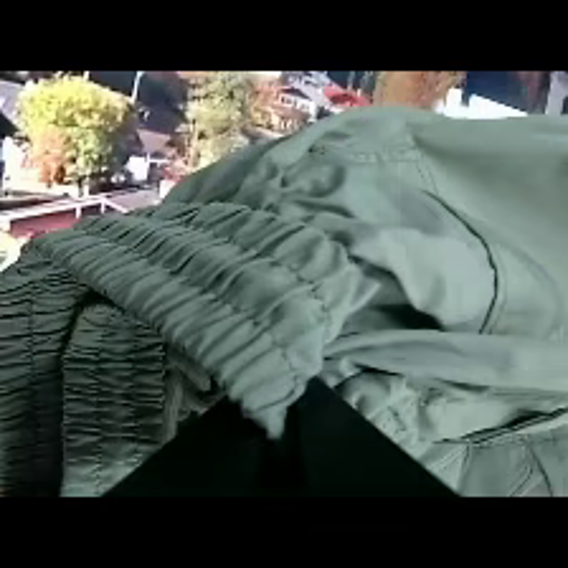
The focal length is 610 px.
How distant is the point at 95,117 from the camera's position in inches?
10.95

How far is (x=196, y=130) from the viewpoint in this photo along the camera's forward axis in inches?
11.90

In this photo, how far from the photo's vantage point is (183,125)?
299 millimetres

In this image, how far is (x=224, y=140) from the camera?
0.311 m

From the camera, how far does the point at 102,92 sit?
27.7cm

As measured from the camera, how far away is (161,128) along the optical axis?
0.962 ft

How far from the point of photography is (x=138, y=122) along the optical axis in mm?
288

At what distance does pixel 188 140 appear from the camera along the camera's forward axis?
301mm

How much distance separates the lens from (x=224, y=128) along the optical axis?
30.9cm
